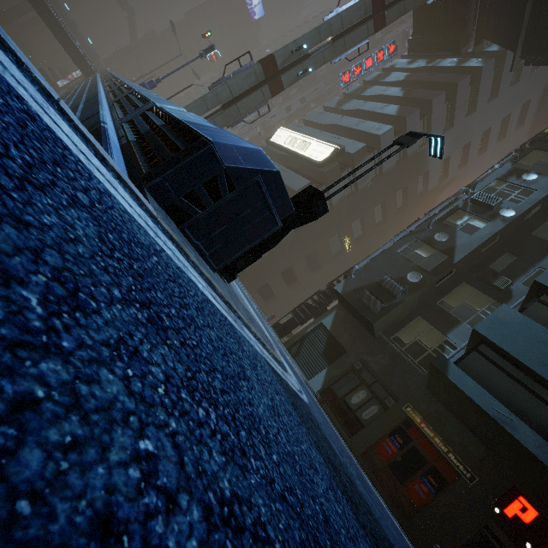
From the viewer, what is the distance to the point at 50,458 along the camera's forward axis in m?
0.47

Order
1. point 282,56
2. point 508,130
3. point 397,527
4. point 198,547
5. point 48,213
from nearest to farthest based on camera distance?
point 198,547 < point 48,213 < point 397,527 < point 282,56 < point 508,130

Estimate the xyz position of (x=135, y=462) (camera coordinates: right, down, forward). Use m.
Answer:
(-0.32, 0.44, 0.63)

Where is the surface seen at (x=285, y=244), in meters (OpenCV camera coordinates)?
(1.08, -2.77, 25.67)

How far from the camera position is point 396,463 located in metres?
10.7

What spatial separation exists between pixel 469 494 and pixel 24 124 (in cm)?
1391

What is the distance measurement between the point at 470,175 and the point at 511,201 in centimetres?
2361

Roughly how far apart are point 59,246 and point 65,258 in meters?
0.05

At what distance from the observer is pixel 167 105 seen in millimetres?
8852

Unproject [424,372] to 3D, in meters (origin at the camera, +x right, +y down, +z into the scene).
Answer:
(6.65, 4.34, 12.12)

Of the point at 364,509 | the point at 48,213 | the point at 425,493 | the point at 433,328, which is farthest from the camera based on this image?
the point at 433,328

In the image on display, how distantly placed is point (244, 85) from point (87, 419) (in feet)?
69.9

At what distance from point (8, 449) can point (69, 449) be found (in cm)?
11

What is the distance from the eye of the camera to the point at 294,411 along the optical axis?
346 cm

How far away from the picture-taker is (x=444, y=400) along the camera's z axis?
10602 millimetres

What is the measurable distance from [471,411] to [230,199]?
10346mm

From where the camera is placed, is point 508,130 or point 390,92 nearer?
point 390,92

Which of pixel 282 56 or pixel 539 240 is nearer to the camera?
pixel 539 240

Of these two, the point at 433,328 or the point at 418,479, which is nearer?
the point at 418,479

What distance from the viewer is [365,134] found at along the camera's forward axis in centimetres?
2542

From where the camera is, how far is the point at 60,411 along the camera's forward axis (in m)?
0.54

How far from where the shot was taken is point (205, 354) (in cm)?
163

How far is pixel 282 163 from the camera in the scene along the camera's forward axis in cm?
2927
